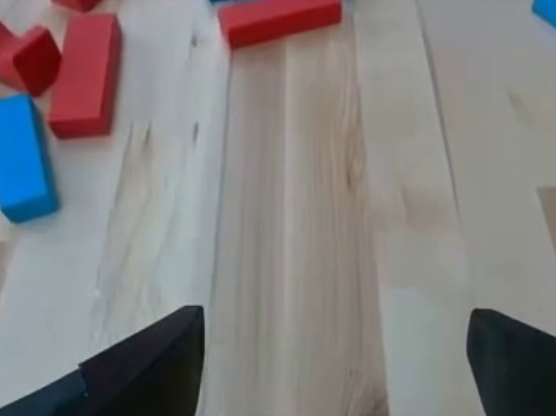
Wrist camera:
Aligning the fingers with the red oblong block located at (81, 111), as seen in the wrist camera, takes a vertical move of 0.028 m up.
The left-right offset of the red oblong block located at (81, 111) with respect to the end effector is 0.126 m to the left.
The approach-axis offset between the TCP and the red oblong block located at (81, 111) is 0.186 m.
